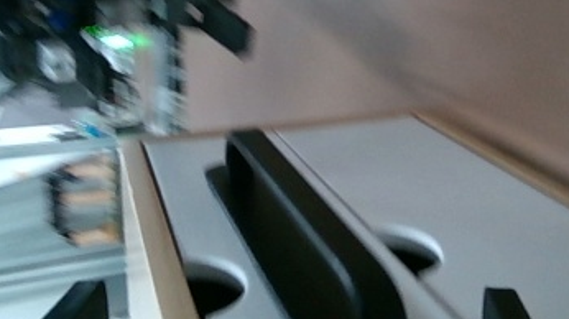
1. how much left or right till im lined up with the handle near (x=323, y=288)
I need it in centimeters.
0.5 right
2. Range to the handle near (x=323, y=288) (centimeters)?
18.8
